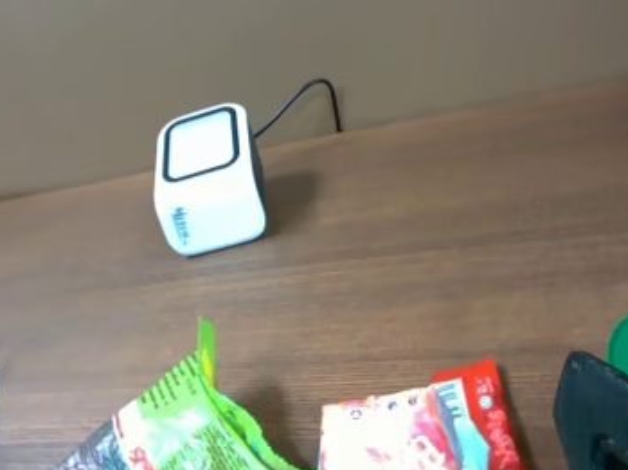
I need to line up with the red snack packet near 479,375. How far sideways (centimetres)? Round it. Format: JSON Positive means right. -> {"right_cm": 10}
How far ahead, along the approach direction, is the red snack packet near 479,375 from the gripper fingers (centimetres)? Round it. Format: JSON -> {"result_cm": 16}
